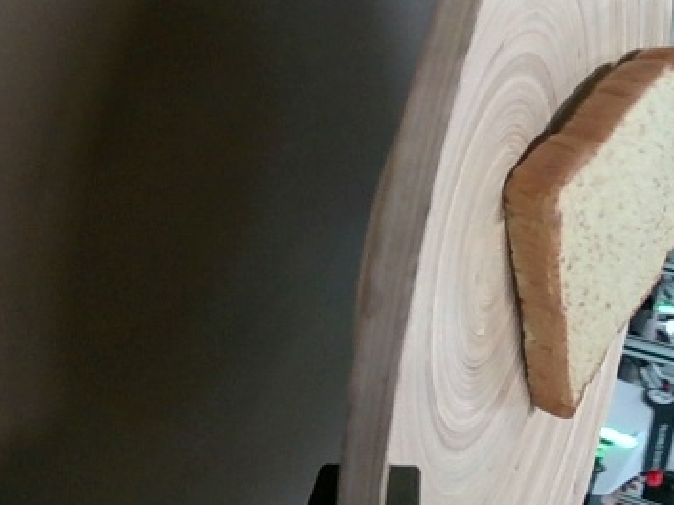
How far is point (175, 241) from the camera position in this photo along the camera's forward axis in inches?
7.43

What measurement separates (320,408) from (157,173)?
137 mm

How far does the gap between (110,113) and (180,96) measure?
0.023m

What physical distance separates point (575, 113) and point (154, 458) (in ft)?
0.541

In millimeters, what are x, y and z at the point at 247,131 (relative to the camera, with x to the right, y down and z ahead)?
(-24, -33, 206)

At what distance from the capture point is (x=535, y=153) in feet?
0.736

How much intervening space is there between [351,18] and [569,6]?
76 mm

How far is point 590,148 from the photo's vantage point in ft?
0.745

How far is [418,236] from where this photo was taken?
102 millimetres

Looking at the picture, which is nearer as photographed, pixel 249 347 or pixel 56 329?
pixel 56 329

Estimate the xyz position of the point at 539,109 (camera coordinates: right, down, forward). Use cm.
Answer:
(6.0, -4.2, 21.5)

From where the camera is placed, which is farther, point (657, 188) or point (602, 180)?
point (657, 188)

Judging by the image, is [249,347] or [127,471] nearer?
[127,471]

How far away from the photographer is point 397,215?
102 mm

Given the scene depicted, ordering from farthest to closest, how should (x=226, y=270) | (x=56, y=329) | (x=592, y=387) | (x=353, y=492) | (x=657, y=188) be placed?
(x=592, y=387) → (x=657, y=188) → (x=226, y=270) → (x=56, y=329) → (x=353, y=492)

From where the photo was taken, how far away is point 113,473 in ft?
0.613

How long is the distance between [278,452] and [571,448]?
0.134 m

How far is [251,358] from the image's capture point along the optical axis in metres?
0.234

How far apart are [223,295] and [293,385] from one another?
6.2cm

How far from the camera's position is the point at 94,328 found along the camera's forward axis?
0.561 feet

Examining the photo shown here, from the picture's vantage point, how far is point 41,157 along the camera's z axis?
0.148 metres

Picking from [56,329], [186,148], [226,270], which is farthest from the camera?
[226,270]

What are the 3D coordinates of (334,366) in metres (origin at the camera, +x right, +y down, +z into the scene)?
(0.000, 0.044, 0.288)
